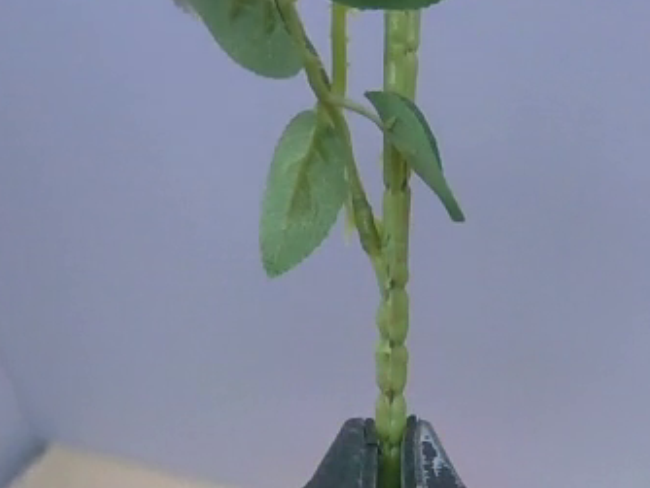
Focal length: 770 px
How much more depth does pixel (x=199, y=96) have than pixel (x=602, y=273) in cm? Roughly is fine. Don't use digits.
eight centimetres

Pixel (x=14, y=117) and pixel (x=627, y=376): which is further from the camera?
pixel (x=14, y=117)

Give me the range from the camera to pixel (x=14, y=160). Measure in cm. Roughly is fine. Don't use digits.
sixty-eight centimetres

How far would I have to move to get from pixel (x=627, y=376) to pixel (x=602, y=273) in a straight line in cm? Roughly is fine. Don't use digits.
eight centimetres

